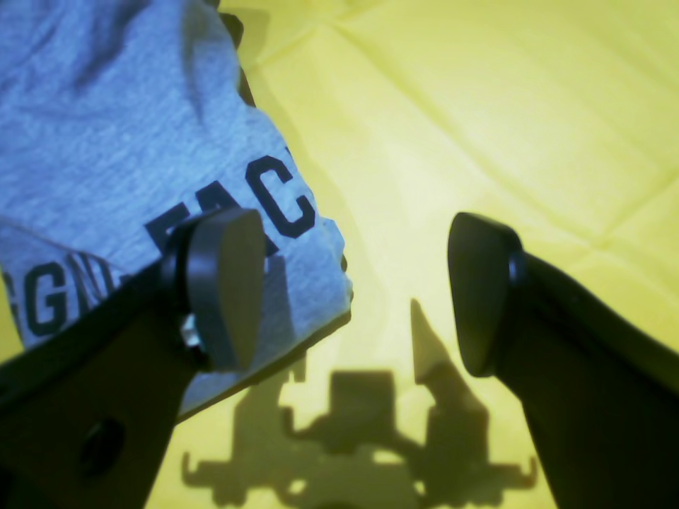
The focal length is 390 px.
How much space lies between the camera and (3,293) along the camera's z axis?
23.0cm

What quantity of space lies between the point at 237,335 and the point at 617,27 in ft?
1.112

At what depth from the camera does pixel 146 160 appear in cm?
15.4

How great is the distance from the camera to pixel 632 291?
0.752 ft

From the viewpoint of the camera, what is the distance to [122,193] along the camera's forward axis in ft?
0.506

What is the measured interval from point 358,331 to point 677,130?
0.832 ft

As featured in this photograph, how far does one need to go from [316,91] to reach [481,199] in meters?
0.128

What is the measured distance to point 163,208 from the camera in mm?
153

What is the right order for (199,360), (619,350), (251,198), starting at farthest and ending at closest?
(251,198), (199,360), (619,350)

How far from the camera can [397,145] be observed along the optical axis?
0.249 m

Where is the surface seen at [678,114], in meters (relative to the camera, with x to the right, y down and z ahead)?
(0.231, -0.096, 0.255)

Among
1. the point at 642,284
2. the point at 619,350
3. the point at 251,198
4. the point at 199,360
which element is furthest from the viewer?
the point at 642,284

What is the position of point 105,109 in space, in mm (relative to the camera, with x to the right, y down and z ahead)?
(-93, -57, 155)

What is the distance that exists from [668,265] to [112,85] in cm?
31.2

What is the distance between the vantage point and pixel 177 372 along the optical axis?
0.279 ft

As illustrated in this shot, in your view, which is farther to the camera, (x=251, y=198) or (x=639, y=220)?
(x=639, y=220)

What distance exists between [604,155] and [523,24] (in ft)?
0.358

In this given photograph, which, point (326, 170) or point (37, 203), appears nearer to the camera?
point (37, 203)

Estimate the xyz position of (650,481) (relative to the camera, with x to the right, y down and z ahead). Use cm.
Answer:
(4.3, 3.2, 5.2)

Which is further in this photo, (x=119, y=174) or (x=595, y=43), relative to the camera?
(x=595, y=43)

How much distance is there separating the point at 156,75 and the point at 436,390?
0.670 feet

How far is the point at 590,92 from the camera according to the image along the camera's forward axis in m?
0.258

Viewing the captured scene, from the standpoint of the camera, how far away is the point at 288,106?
255 mm
